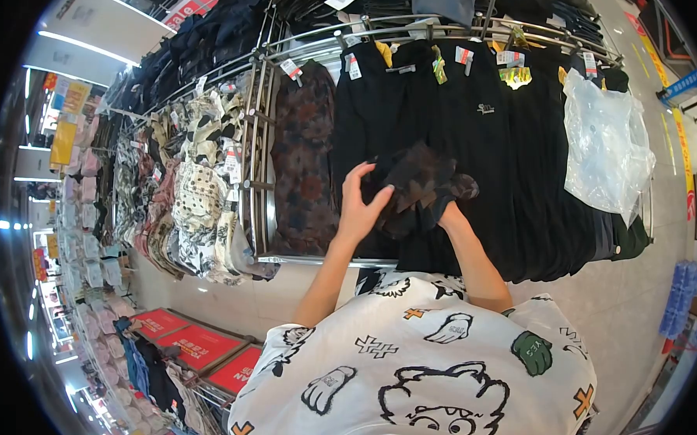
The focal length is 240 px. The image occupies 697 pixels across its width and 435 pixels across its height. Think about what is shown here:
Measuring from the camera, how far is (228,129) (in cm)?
71.6

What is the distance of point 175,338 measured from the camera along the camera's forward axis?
1.437m

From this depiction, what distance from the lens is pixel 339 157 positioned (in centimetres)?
73.3

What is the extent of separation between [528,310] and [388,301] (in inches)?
9.76

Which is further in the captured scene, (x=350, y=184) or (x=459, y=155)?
(x=459, y=155)

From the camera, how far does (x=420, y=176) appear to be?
0.394 meters

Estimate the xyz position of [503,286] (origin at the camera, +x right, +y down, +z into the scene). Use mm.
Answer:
(286, 131, 363)

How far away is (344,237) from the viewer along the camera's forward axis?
0.423 m

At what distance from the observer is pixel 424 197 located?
396mm

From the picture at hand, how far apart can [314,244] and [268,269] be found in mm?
192

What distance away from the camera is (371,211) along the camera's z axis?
416 millimetres

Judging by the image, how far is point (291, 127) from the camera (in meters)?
0.771

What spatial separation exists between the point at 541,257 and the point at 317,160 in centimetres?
72.8

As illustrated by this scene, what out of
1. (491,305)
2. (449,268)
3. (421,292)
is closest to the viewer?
(491,305)

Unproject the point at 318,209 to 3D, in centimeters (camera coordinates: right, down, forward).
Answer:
(-9.5, -2.5, 75.5)

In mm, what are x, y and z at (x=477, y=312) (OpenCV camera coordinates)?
(197, 150, 311)

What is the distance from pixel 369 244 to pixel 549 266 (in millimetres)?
528

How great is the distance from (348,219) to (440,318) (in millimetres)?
232

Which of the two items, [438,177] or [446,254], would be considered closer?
[438,177]

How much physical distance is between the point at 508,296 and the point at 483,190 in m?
0.322

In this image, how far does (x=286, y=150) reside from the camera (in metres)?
0.789

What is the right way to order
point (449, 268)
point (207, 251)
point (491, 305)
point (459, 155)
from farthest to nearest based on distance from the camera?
point (207, 251) > point (459, 155) > point (449, 268) > point (491, 305)

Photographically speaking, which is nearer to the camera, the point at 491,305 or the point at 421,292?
the point at 491,305
